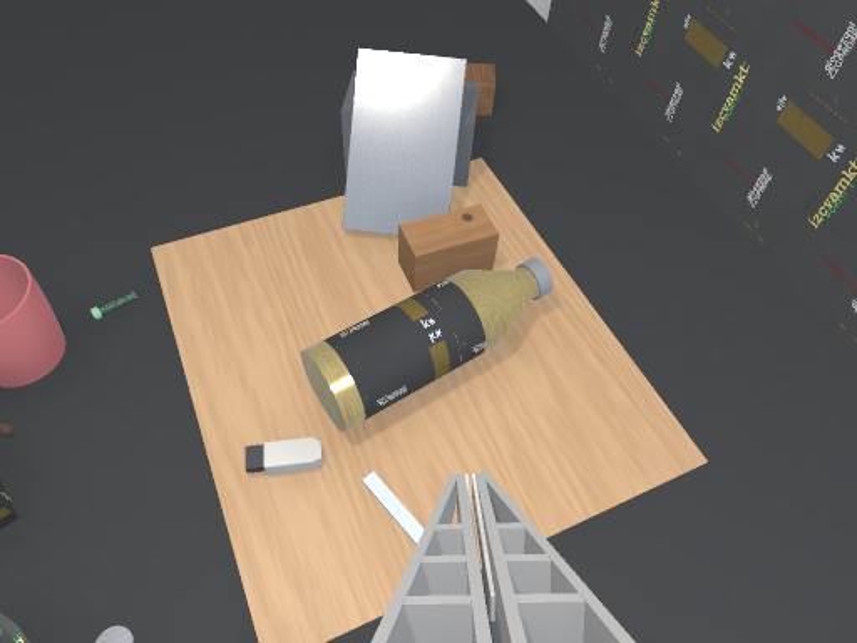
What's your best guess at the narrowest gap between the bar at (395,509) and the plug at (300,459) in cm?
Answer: Approx. 2.9 cm
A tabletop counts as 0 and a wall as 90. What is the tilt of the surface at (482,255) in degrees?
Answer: Approx. 90°
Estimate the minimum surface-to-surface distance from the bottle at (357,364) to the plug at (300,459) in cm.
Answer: Approx. 1.6 cm
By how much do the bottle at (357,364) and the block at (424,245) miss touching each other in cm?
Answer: Approx. 2.2 cm
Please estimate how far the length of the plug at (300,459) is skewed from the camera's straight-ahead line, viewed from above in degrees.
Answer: Approx. 78°
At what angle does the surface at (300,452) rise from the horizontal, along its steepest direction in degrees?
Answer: Approx. 1°
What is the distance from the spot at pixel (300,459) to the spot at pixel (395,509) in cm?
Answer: Approx. 7.0 cm
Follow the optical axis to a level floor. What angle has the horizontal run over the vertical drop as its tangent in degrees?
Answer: Approx. 36°
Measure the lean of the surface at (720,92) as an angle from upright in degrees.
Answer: Approx. 0°
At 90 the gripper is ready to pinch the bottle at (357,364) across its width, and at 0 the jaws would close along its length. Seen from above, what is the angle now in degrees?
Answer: Approx. 33°
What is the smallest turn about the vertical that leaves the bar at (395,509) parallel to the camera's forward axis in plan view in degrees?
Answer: Approx. 45°
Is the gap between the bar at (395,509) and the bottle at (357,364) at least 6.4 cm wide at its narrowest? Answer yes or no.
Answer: No
